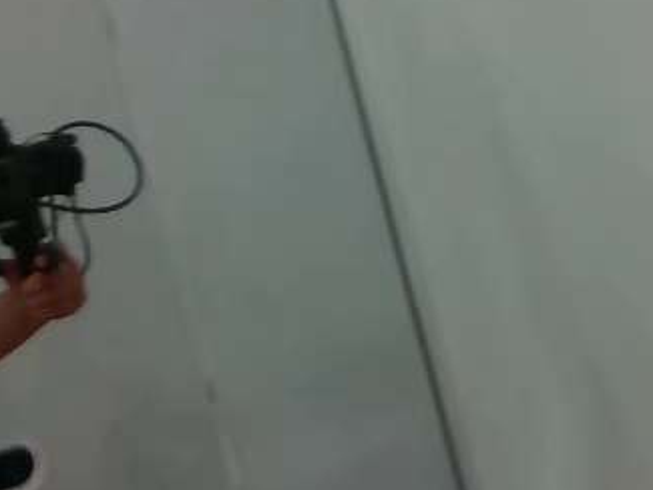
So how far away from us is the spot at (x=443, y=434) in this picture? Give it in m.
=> 1.57 meters
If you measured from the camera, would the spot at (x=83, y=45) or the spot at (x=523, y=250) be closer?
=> the spot at (x=523, y=250)
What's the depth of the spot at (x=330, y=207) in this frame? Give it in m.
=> 1.56 meters
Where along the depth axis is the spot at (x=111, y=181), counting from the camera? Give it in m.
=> 1.51 meters
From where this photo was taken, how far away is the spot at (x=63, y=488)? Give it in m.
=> 1.51 meters
